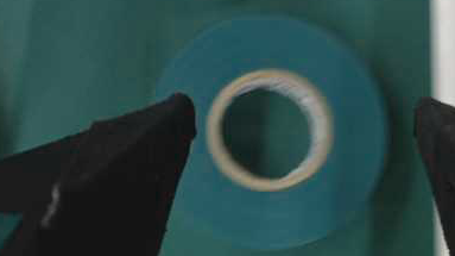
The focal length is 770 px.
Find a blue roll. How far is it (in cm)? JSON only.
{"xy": [285, 56], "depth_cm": 24.0}
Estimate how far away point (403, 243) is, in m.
0.252
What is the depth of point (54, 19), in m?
0.249
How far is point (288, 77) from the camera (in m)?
0.239
